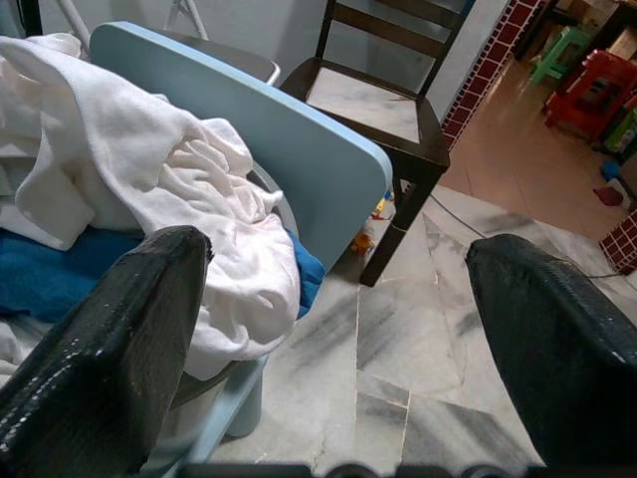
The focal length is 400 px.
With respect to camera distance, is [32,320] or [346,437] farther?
[346,437]

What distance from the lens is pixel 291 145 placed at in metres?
0.414

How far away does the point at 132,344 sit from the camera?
62 mm

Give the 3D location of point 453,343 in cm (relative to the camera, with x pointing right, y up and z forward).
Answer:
(35.8, -27.9, 106.8)

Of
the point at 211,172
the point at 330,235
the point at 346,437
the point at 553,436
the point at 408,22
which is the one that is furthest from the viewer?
the point at 408,22

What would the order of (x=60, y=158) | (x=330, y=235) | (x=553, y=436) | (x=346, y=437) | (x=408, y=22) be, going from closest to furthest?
(x=553, y=436), (x=60, y=158), (x=330, y=235), (x=346, y=437), (x=408, y=22)

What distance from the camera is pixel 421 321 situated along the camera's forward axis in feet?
3.577

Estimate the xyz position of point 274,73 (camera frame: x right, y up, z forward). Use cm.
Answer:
(-10.5, 39.4, 96.9)

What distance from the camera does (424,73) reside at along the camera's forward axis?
1.191m

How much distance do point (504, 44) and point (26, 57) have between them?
1.200 metres

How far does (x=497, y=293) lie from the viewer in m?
0.090

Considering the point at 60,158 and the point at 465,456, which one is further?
the point at 465,456

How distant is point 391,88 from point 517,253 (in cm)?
110.4

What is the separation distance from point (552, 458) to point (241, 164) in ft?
0.894

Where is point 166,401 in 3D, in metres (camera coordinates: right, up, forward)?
(-0.031, -0.033, 0.082)

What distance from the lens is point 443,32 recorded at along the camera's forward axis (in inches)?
42.66

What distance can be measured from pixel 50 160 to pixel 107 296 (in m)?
0.171

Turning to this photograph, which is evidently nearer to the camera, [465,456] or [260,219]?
[260,219]

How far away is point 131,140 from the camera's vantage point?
209mm

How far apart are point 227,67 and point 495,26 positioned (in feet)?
3.116

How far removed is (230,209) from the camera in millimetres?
267

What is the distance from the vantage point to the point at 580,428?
66 mm

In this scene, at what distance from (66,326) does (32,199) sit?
0.590ft
